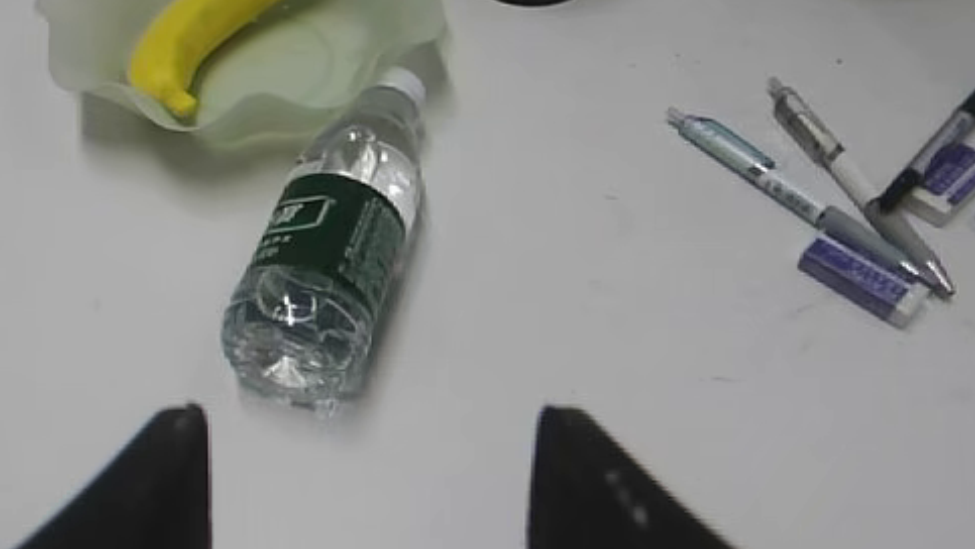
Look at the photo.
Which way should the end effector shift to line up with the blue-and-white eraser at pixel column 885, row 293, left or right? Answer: Right
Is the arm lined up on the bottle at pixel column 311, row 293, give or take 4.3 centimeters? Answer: No
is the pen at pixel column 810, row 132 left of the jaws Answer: No
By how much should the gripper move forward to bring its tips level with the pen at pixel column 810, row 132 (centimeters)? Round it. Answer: Roughly 38 centimeters
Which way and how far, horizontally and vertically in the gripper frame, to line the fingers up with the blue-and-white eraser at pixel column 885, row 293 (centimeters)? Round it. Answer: Right by 23 centimeters, down by 11 centimeters
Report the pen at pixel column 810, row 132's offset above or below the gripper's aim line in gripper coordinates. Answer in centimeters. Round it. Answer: Down by 7 centimeters
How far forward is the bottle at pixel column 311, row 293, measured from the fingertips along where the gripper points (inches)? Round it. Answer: Roughly 10 inches
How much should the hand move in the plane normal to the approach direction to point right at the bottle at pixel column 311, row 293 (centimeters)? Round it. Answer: Left by 2 centimeters, down by 9 centimeters
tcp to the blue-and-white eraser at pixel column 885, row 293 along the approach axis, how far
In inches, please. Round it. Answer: Roughly 11 inches
